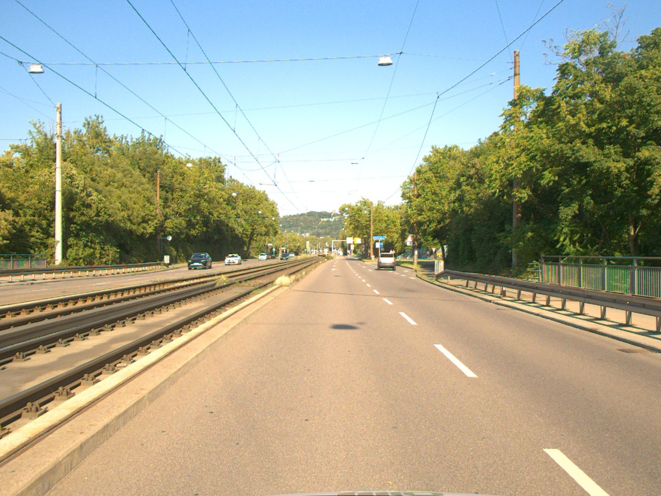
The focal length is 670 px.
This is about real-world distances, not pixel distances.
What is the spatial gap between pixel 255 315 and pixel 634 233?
2076 cm

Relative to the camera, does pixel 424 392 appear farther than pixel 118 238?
No

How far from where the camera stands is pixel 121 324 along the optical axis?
13.3m

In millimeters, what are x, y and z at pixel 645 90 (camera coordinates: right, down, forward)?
(11771, -5616, 24475)

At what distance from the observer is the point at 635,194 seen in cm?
2825

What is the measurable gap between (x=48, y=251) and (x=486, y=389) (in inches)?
1923

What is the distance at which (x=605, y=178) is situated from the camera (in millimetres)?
29145

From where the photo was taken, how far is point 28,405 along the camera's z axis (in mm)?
6160

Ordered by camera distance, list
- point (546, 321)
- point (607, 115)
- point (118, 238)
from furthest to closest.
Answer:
1. point (118, 238)
2. point (607, 115)
3. point (546, 321)

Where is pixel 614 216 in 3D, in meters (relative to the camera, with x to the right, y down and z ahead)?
(13.11, -1.37, 30.39)

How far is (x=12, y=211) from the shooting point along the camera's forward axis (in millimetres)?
48569

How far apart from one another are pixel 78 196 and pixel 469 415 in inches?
2119

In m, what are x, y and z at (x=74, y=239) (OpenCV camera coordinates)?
(-20.38, -0.62, 53.85)

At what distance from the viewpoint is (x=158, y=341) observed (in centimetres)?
1080

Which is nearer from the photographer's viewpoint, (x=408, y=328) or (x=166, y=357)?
(x=166, y=357)

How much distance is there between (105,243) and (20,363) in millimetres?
54856

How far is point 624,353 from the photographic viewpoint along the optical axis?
34.2ft

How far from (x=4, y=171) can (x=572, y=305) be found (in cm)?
4890

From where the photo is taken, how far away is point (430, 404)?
6.73m

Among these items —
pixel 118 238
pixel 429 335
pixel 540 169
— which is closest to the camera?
pixel 429 335

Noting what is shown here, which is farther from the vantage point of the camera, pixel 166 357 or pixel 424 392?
pixel 166 357

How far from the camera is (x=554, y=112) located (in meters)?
30.8

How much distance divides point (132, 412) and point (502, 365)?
5188mm
